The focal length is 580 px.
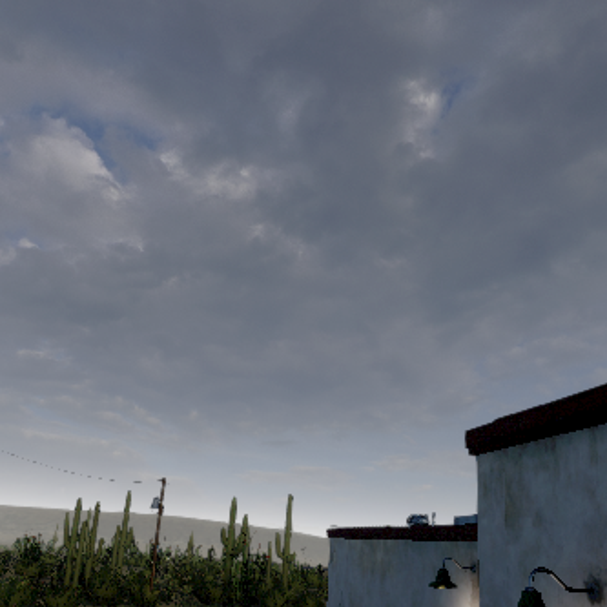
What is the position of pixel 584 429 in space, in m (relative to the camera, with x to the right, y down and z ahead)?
(2.17, 1.03, 4.50)

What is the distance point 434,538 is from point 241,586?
109ft

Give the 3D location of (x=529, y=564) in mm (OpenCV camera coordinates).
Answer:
(1927, 2276, 4779)

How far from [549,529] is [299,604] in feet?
113

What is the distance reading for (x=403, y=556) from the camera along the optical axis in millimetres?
10901

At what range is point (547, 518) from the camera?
4.68 meters

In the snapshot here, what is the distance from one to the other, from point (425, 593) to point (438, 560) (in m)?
0.77

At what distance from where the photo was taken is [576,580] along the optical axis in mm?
4216

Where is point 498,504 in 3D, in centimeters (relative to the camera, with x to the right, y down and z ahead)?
(185, 197, 540)

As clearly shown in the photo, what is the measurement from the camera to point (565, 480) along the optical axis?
4571 mm

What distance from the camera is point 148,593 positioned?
32608 mm

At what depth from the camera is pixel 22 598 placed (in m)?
23.7

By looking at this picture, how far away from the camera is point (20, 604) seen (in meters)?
23.6

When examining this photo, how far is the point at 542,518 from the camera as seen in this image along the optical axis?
15.6 feet

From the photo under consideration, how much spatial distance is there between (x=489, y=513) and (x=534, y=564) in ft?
2.71

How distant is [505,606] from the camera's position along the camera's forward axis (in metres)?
4.97
